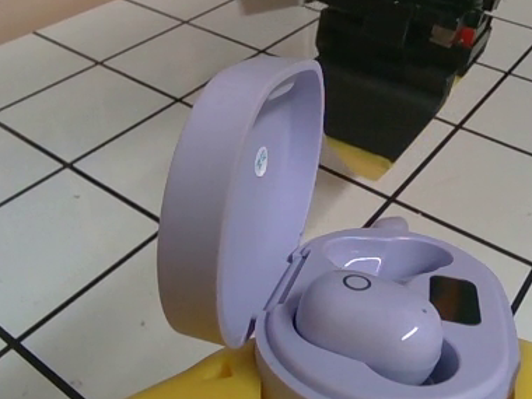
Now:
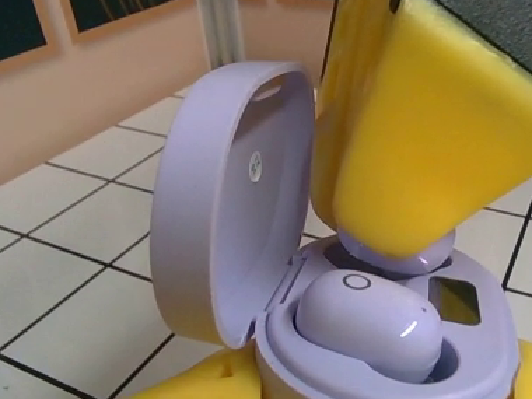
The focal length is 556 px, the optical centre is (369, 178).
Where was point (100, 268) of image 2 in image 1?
[170, 102]
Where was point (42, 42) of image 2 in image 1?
out of view
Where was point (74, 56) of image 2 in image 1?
out of view
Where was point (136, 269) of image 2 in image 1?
hidden
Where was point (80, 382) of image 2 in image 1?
[146, 203]
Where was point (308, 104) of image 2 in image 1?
moved
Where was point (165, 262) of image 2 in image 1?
on the gripper
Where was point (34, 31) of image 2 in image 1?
out of view
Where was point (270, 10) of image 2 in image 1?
out of view
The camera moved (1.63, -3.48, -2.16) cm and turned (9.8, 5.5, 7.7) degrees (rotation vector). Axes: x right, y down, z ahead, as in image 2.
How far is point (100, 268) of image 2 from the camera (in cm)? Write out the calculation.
Same point in image 1: (170, 102)
Lens distortion: small
With the camera's turn undone = (170, 102) rotated by (-9.8, -5.5, -7.7) degrees = (106, 228)
Disparity in y = 228 - 268 = -40 px
Pixels from centre = 228 - 178 = 50 px
Depth = (focal length * move down - pixels from centre * move ahead) / disparity = (556 * (-3.48) - 50 * (-2.16)) / (-40) = (-1934.88 - (-108)) / (-40) = -1826.88 / (-40) = 45.7 cm
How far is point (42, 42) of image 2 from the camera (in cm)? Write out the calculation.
Same point in image 1: out of view, so can't triangulate
Depth: about 58.7 cm
